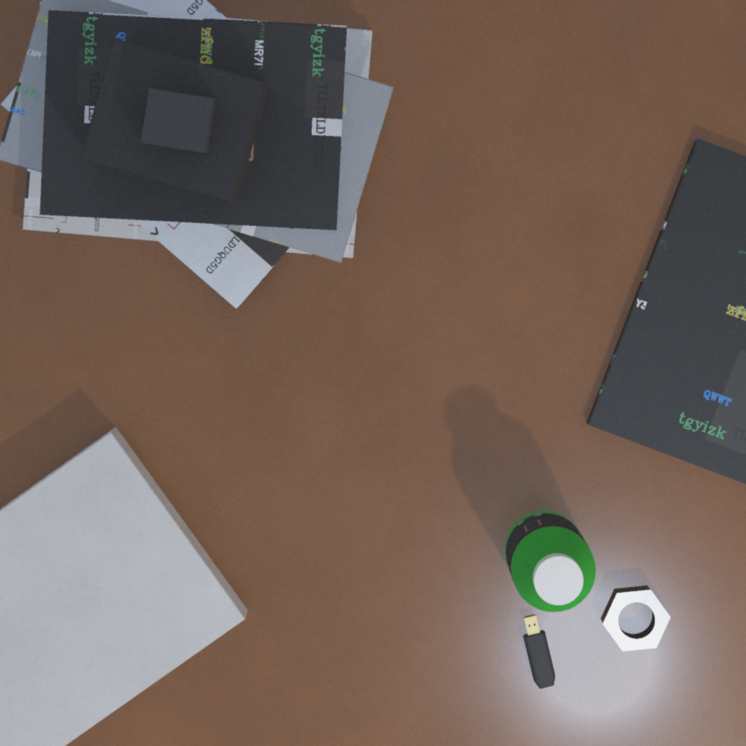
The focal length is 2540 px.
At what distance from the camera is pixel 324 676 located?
1.69 metres

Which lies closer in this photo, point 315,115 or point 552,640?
point 315,115

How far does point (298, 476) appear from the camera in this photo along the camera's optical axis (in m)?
1.68

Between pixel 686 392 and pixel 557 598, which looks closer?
pixel 557 598

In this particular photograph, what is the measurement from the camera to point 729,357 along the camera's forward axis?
5.454 ft

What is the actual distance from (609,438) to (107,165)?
40.6 centimetres

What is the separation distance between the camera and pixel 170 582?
1647mm

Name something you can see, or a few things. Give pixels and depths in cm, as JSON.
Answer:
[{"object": "block", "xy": [177, 120], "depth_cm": 144.7}, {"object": "plug", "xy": [538, 653], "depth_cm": 167.5}]

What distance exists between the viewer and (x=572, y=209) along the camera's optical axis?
1665 millimetres

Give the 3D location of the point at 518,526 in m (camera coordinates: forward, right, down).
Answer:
(1.657, 0.095, 0.100)

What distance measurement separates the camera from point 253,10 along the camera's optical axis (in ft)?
5.43

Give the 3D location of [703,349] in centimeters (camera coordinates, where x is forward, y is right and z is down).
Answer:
(166.2, 21.6, -1.5)

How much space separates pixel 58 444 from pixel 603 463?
361mm

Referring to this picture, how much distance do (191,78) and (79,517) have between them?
329 mm

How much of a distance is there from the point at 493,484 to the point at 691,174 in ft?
0.79

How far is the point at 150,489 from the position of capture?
1.64 meters

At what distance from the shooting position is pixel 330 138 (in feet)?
5.05

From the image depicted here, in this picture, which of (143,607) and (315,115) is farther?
(143,607)
